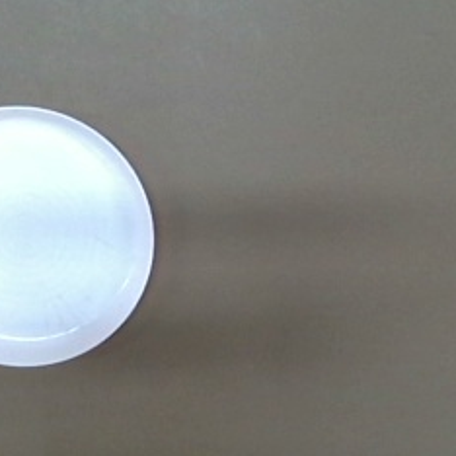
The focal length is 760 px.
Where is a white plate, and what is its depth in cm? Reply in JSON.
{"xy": [18, 221], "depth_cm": 53.9}
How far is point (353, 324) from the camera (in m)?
0.56
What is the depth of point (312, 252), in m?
0.55
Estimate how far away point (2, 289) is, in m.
0.55
